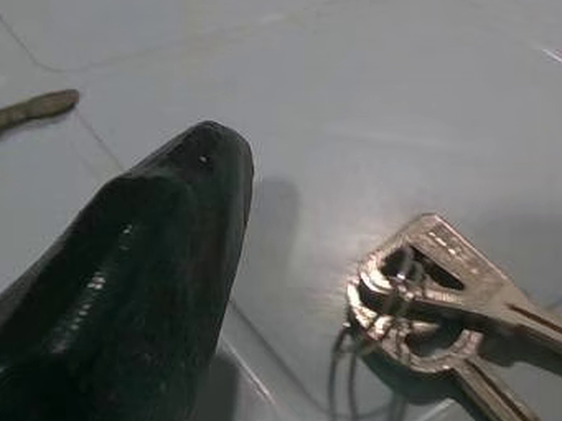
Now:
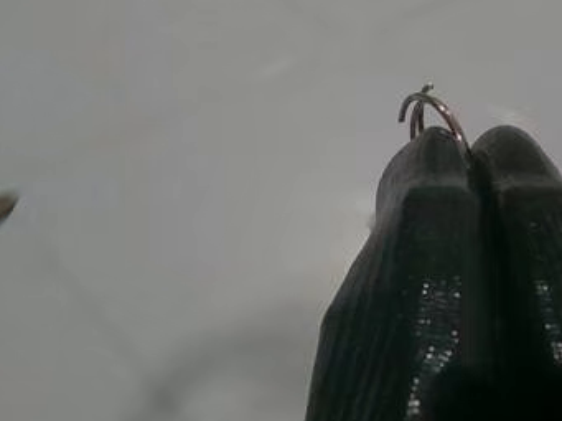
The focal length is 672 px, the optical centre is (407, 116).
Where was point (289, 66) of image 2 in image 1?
[357, 0]
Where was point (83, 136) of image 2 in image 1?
[147, 42]
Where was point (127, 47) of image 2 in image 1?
out of view
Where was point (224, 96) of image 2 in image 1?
[291, 21]
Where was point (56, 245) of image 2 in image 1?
[120, 145]
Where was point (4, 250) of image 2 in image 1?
[66, 143]
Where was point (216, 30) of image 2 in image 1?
out of view
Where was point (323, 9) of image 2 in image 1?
out of view
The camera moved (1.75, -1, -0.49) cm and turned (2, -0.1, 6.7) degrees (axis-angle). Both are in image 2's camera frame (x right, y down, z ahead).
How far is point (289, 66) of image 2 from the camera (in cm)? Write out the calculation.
Same point in image 1: (357, 0)
Lens distortion: small
Without the rotation = (357, 0) rotated by (-2, 0.1, -6.7) degrees = (347, 30)
Disparity in x = 347 - 289 = 58 px
Pixels from centre = 347 - 407 = -60 px
Depth = (focal length * move right - pixels from centre * move ahead) / disparity = (672 * 1.75 - (-60) * (-0.49)) / 58 = (1176 - 29.4) / 58 = 1146.6 / 58 = 19.8 cm
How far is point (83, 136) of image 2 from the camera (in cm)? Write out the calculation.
Same point in image 1: (147, 42)
Lens distortion: small
Without the rotation = (147, 42) rotated by (-2, 0.1, -6.7) degrees = (144, 96)
Disparity in x = 144 - 83 = 61 px
Pixels from centre = 144 - 407 = -263 px
Depth = (focal length * move right - pixels from centre * move ahead) / disparity = (672 * 1.75 - (-263) * (-0.49)) / 61 = (1176 - 128.87) / 61 = 1047.13 / 61 = 17.2 cm
